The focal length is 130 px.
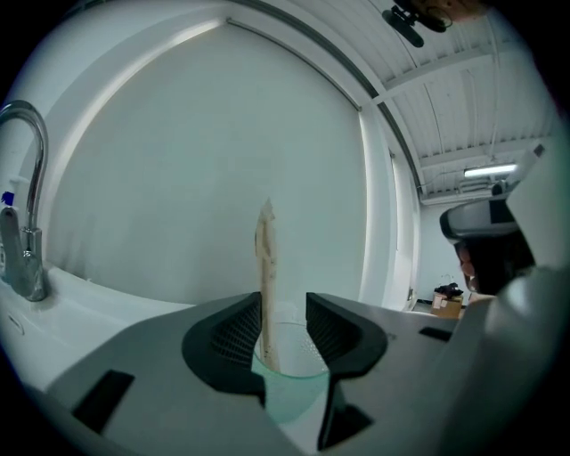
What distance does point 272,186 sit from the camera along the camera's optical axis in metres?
0.475

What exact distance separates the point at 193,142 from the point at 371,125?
57.81 inches

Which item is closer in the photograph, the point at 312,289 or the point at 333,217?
the point at 312,289

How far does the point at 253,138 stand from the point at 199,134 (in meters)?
0.192

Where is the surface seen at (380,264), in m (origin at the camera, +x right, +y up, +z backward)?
(0.645, -0.249, -0.782)

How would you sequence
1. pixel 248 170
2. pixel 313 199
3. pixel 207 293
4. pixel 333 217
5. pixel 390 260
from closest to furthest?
pixel 207 293, pixel 248 170, pixel 313 199, pixel 333 217, pixel 390 260

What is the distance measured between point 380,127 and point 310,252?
4.645 feet

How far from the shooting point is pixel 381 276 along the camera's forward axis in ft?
2.490

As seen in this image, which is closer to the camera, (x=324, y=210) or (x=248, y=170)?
(x=248, y=170)

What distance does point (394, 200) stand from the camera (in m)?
0.876

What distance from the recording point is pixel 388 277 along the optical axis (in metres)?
0.742

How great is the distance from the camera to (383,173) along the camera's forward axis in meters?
0.861

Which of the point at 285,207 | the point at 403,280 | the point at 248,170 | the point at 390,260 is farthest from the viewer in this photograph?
the point at 403,280

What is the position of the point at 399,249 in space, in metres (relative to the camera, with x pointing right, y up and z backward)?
(1.449, -0.285, -1.397)

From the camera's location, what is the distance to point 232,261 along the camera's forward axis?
0.385 metres

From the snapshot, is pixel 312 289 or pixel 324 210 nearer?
pixel 312 289

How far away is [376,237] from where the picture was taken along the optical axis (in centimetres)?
84.1

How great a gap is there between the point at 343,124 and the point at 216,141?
970mm

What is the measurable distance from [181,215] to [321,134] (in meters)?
0.793

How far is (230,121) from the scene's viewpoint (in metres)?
0.392

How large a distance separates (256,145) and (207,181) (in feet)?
0.736

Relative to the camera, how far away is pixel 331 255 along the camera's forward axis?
0.636 meters

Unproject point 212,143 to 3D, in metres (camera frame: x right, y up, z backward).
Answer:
(-0.235, 0.270, -0.361)
